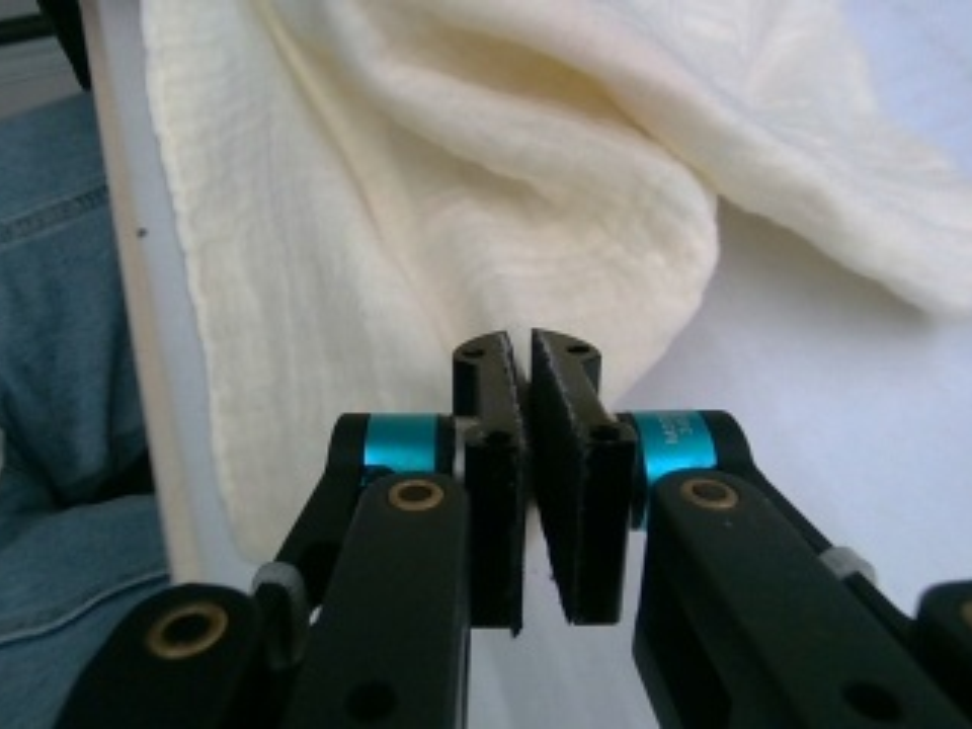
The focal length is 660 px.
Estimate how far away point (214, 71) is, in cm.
20.6
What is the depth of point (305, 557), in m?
0.068
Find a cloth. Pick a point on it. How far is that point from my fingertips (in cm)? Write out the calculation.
Where the fingertips would meet: pixel (503, 402), depth ~ 11.2 cm
Cloth: pixel (451, 165), depth ~ 17.6 cm
Ahead = object depth - fingertip depth = 17.6 - 11.2 = 6.4 cm
Right of the fingertips ~ -0.9 cm
Down from the fingertips ~ -5.9 cm
Distance = sqrt(ahead**2 + right**2 + down**2) = sqrt(6.4**2 + (-0.9)**2 + (-5.9)**2) = 8.8 cm
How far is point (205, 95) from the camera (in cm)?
20.3
